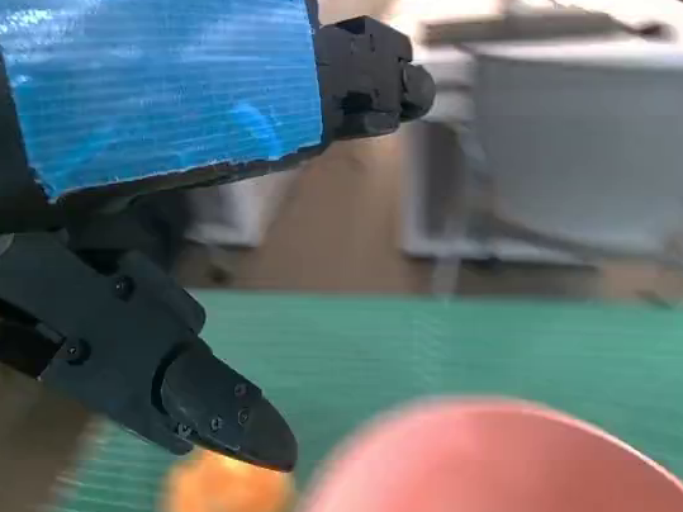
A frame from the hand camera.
the spot at (598, 380) distance from lens - 41.5 cm
spatial distance the spot at (587, 213) to the spot at (598, 380) - 69.7 cm
the spot at (409, 511) depth (from camera) - 28.9 cm
